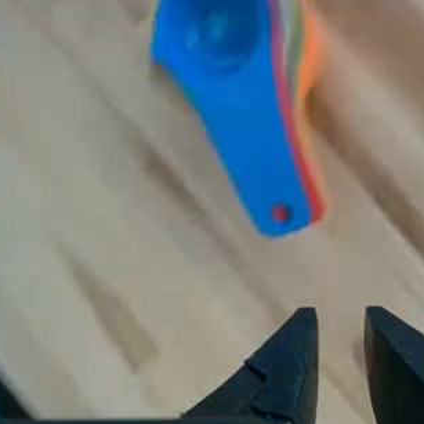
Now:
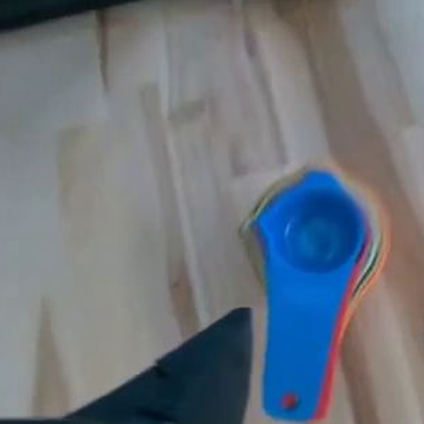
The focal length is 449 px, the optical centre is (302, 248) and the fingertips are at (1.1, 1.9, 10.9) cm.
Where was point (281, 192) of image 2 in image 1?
[159, 4]
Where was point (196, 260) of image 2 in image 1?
[152, 129]
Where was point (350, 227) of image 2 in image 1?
out of view
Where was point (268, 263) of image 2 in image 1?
[180, 81]
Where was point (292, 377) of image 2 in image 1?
[270, 190]
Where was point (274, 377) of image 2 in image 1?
[253, 197]
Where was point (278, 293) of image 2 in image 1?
[207, 107]
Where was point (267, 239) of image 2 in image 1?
[169, 60]
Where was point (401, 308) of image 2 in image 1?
[378, 67]
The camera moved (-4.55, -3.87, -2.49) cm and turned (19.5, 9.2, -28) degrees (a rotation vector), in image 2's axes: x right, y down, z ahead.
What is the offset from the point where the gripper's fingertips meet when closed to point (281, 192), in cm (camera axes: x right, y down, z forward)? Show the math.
Match in image 1: (159, 4)
Lens distortion: small
Corrected for the turn = (159, 4) rotated by (-19.5, -9.2, 28) degrees = (190, 116)
Shift in x = 190 - 281 = -91 px
Pixels from centre = 190 - 302 = -112 px
Depth = (focal length · move right - pixels from centre · move ahead) / shift = (449 · (-4.55) - (-112) · (-2.49)) / (-91) = (-2042.95 - 278.88) / (-91) = -2321.83 / (-91) = 25.5 cm
Right of the camera = (x - centre x) · depth / focal length = (281 - 302) · 25.5 / 449 = -1.2 cm
Down from the camera = (y - centre y) · depth / focal length = (192 - 248) · 25.5 / 449 = -3.2 cm
From the fingertips = (right, down, depth) - fingertips = (-1.2, -3.2, 25.5) - (1.1, 1.9, 10.9) = (-2.3, -5.1, 14.6) cm
Is that point where the fingertips would close? no
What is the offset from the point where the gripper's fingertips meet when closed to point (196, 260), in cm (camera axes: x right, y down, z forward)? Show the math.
Match in image 1: (152, 129)
Lens distortion: small
Corrected for the turn = (152, 129) rotated by (-19.5, -9.2, 28) degrees = (119, 203)
Shift in x = 119 - 196 = -77 px
Pixels from centre = 119 - 302 = -183 px
Depth = (focal length · move right - pixels from centre · move ahead) / shift = (449 · (-4.55) - (-183) · (-2.49)) / (-77) = (-2042.95 - 455.67) / (-77) = -2498.62 / (-77) = 32.4 cm
Right of the camera = (x - centre x) · depth / focal length = (196 - 302) · 32.4 / 449 = -7.6 cm
Down from the camera = (y - centre y) · depth / focal length = (260 - 248) · 32.4 / 449 = 0.9 cm
From the fingertips = (right, down, depth) - fingertips = (-7.6, 0.9, 32.4) - (1.1, 1.9, 10.9) = (-8.7, -1.0, 21.5) cm
Is that point where the fingertips would close? no
